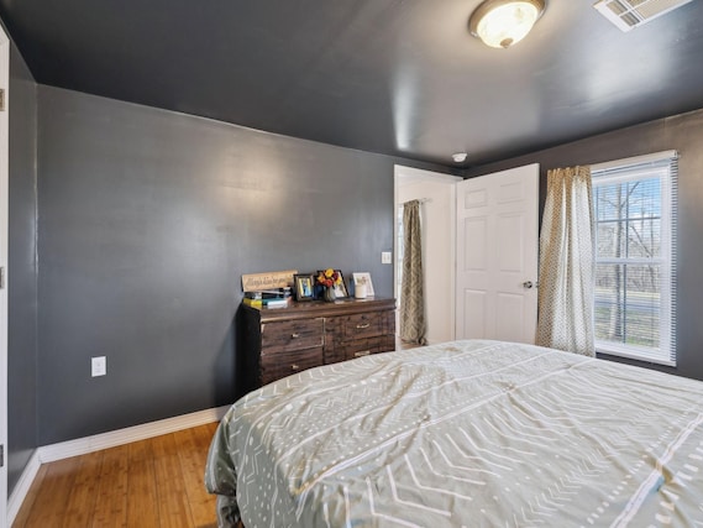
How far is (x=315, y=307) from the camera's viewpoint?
253cm

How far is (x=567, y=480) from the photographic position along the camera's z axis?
0.77m

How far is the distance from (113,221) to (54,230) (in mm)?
298

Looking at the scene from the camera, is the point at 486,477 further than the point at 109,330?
No

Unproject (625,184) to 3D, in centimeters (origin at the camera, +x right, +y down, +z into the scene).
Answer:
(222, -64, 287)

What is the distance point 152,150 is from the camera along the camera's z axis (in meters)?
2.31

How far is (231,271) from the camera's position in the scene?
261 cm

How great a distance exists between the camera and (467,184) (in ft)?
12.1

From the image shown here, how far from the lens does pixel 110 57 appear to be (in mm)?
1727

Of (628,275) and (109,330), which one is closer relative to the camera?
(109,330)

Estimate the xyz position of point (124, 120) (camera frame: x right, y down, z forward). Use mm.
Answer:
(-1490, -937, 2217)

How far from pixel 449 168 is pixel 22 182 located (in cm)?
362

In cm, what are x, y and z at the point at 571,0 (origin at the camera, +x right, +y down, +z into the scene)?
(87, -104, 139)

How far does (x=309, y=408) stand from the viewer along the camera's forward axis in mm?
1092

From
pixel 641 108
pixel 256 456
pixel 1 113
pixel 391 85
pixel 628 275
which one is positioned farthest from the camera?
pixel 628 275

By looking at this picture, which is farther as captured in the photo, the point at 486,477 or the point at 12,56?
the point at 12,56

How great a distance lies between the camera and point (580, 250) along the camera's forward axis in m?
2.94

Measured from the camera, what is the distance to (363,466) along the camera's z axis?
0.80m

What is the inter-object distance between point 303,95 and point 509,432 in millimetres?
2075

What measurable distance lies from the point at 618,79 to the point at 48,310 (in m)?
3.58

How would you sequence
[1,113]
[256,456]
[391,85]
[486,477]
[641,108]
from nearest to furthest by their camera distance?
[486,477] → [256,456] → [1,113] → [391,85] → [641,108]

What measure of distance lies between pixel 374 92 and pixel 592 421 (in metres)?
1.95

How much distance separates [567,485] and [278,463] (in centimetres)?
65
